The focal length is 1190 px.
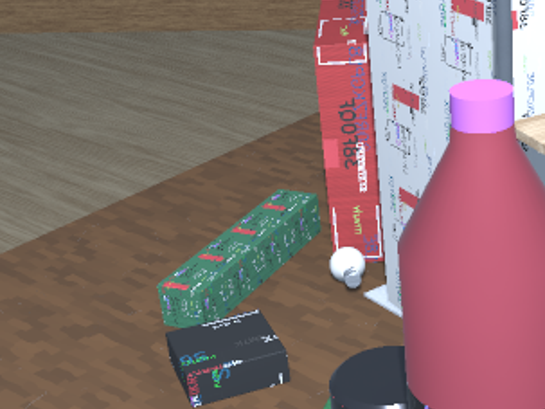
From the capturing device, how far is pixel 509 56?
28.65 inches

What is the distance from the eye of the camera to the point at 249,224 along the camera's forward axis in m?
1.09

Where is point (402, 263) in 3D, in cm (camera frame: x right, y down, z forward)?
(6.3, 2.9, 57.9)

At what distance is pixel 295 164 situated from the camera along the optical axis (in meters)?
1.31

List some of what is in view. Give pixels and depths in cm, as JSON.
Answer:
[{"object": "box", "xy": [349, 125], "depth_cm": 102.7}, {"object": "bottle", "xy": [490, 382], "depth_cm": 56.7}]

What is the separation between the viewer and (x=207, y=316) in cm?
99.5

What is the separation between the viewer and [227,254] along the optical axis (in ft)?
3.40

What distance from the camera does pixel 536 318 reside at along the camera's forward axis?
555mm

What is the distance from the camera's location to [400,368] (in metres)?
0.71

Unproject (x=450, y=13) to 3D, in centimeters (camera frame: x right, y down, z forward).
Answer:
(12.0, -12.8, 80.1)

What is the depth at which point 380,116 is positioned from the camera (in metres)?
0.93
